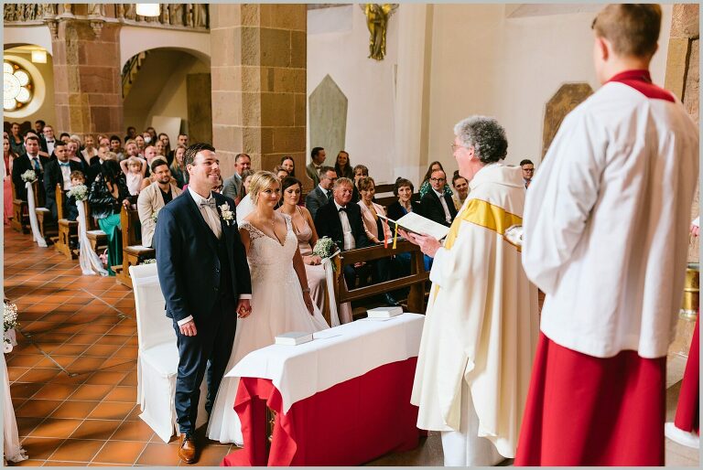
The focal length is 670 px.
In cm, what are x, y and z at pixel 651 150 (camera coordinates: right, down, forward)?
(85, -24, 189)

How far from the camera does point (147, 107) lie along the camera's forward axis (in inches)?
789

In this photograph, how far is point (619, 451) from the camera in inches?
81.9

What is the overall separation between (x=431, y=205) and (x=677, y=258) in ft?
17.4

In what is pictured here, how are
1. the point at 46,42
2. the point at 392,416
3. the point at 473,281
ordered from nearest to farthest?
the point at 473,281
the point at 392,416
the point at 46,42

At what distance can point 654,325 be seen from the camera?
1.95 meters

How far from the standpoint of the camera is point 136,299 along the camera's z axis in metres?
4.16

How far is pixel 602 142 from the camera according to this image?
186 cm

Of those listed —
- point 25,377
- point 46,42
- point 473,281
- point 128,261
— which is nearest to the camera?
point 473,281

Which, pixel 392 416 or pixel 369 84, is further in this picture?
pixel 369 84

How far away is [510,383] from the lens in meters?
3.01

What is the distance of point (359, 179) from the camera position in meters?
7.34

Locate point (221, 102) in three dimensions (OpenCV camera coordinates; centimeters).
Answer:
(-155, -157, 794)

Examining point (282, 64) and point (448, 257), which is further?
point (282, 64)

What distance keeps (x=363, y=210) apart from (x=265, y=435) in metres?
3.72

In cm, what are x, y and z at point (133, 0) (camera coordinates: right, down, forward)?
(-138, -149, 423)

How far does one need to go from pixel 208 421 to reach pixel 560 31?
7.93 metres

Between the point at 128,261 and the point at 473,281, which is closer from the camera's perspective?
the point at 473,281

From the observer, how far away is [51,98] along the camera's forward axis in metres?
20.4

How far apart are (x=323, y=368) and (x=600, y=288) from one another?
5.44 feet

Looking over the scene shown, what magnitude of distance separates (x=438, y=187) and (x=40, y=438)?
480cm

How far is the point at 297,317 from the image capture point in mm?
4402

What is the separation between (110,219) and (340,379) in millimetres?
5787
